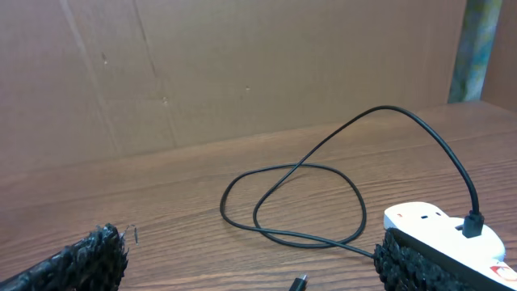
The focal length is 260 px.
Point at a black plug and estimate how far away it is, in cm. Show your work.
Pixel: (474, 219)
Opposite edges: (469, 238), (475, 214)
Span in pixels = √((475 − 469)² + (238 − 214)²) = 25 px
Real span ≈ 1.5 cm
Depth = focal length × real span ÷ span in pixels = 260 × 1.5 ÷ 25 = 15.6 cm
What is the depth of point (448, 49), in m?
0.57
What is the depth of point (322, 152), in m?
0.50
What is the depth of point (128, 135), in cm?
62.0
